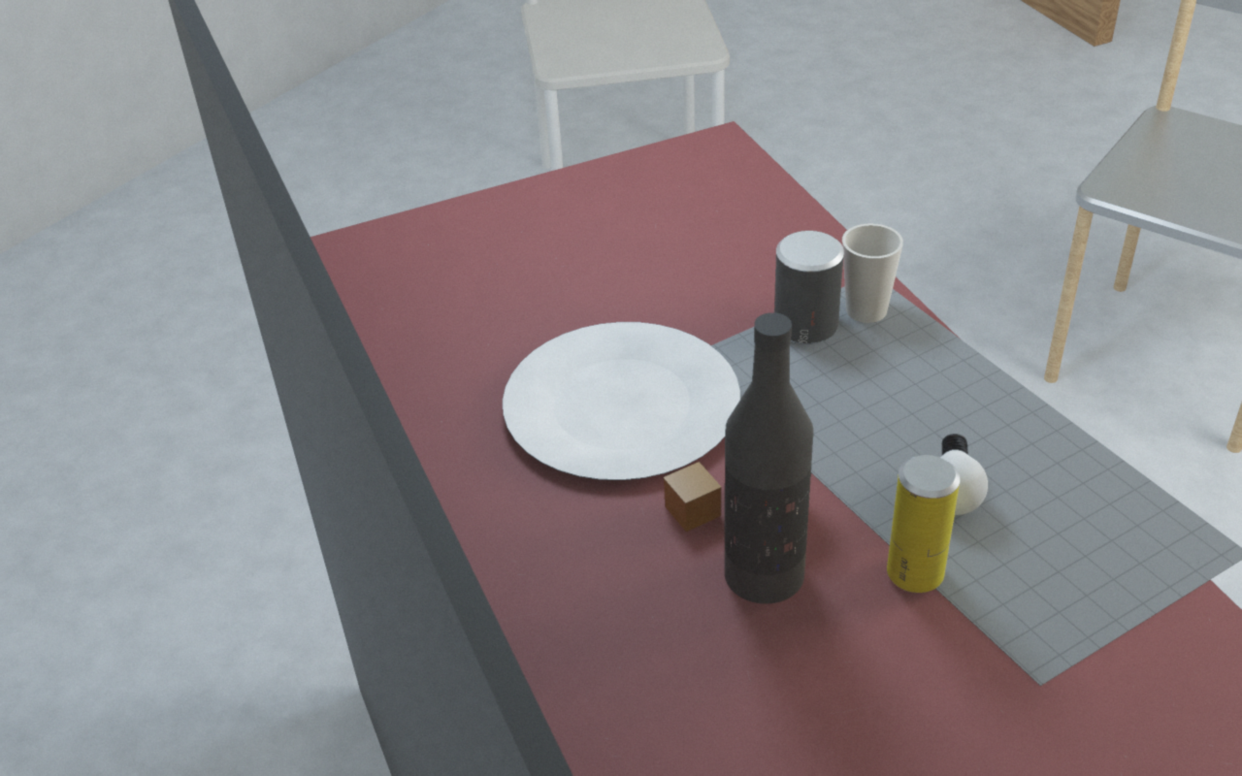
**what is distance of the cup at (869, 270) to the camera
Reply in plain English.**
5.0 feet from the camera.

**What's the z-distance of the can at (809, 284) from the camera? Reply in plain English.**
Around 4.9 feet.

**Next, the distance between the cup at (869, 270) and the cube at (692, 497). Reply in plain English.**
Best guess: 1.2 feet.

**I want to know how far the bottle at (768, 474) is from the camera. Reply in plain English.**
Close to 3.8 feet.

